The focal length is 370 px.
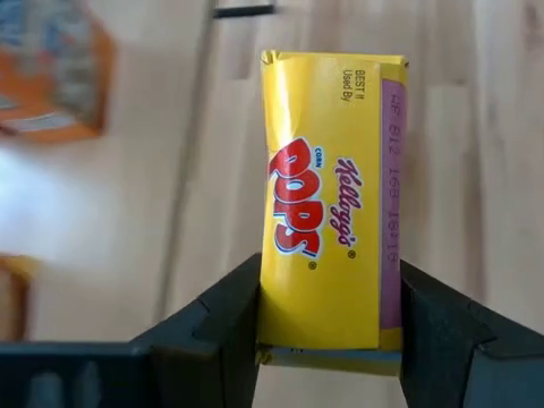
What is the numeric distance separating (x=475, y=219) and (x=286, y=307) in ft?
0.929

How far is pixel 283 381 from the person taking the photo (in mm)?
306

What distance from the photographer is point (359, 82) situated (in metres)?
0.081

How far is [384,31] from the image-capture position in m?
0.371

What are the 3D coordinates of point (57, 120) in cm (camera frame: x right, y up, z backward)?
(-11.6, 4.5, -20.4)

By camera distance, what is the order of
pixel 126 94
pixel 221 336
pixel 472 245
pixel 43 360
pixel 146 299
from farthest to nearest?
1. pixel 472 245
2. pixel 126 94
3. pixel 146 299
4. pixel 221 336
5. pixel 43 360

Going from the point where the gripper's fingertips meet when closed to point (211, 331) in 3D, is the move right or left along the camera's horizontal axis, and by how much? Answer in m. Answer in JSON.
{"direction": "left", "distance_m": 0.027}

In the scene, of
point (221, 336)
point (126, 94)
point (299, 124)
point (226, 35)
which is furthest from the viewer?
point (226, 35)

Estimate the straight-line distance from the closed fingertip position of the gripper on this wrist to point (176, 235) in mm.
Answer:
122

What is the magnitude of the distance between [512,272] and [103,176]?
31.0cm

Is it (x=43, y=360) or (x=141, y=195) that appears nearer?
(x=43, y=360)

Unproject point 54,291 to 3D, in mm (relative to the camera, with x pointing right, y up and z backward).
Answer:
(-119, -48, -207)

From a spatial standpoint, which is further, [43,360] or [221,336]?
[221,336]

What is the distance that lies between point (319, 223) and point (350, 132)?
2.1cm

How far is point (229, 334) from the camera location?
64 millimetres

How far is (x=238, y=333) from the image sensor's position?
0.227 ft

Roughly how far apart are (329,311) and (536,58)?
0.379 meters

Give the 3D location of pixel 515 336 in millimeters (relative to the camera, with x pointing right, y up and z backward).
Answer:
(40, -22, -58)

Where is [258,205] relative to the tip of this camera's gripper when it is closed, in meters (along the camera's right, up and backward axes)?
(-0.029, 0.018, -0.244)

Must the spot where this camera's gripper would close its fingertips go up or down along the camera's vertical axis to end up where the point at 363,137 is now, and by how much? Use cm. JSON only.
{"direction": "up", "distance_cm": 3.5}

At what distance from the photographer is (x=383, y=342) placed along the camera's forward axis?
0.077 m

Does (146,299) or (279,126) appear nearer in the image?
(279,126)

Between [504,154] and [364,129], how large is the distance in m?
0.298

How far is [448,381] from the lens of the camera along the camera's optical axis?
0.207ft

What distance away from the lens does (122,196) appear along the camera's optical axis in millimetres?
214

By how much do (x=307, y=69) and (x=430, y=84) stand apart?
31.0 cm

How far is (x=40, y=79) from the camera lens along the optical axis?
18.4 centimetres
